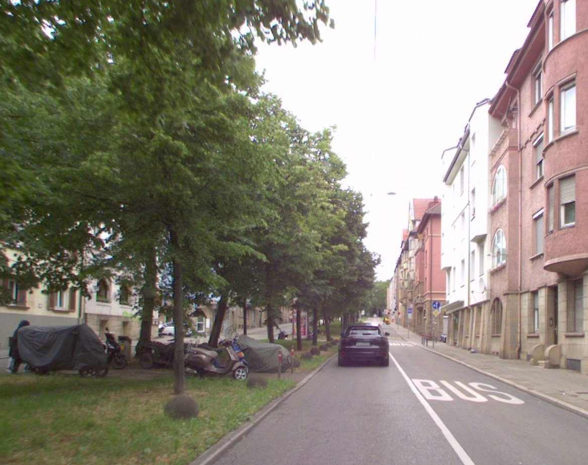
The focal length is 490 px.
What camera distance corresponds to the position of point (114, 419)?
21.8ft

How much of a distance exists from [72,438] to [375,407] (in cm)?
500

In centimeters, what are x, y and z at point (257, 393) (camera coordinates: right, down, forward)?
(-68, 314, 949)

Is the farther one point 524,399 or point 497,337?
point 497,337

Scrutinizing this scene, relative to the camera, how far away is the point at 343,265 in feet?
86.5

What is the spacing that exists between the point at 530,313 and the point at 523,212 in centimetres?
494

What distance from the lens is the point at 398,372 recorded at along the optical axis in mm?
15492

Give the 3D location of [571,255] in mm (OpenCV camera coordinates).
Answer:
(9150, 643, 15065)

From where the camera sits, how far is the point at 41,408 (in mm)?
7376

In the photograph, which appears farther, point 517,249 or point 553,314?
point 517,249

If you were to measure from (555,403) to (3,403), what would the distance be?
33.3ft

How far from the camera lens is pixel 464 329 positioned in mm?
31647

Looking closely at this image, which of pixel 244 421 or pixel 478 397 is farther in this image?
pixel 478 397

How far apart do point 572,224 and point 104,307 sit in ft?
101

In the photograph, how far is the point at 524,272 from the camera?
2164cm

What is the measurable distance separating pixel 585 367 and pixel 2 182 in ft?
52.0

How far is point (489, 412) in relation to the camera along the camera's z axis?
26.1 feet

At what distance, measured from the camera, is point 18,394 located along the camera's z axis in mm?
9732

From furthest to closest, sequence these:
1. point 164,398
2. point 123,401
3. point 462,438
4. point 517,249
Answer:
point 517,249 → point 164,398 → point 123,401 → point 462,438

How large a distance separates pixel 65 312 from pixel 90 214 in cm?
2303

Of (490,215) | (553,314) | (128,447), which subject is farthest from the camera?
(490,215)

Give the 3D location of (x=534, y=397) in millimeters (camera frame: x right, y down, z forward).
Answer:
(5620, 3725, 10299)

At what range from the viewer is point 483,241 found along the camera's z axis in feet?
88.3
